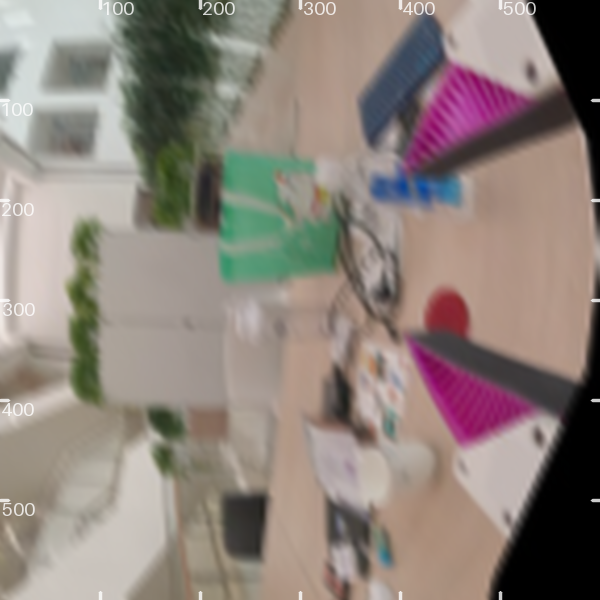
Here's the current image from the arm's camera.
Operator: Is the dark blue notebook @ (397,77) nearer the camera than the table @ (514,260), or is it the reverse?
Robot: The table.
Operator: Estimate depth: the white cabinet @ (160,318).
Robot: 2.89 m.
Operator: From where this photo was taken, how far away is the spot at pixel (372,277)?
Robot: 0.66 m.
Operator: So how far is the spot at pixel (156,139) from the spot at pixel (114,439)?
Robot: 4.93 m.
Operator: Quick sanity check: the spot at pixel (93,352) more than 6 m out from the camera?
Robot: Nope.
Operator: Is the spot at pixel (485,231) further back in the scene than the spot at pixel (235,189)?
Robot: Nope.
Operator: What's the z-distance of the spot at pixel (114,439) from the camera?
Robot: 5.32 m.
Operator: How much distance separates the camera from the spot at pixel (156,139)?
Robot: 4.56 m.
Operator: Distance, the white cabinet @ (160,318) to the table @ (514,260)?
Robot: 2.90 m.
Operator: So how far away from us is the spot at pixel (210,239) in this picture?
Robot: 2.97 m.
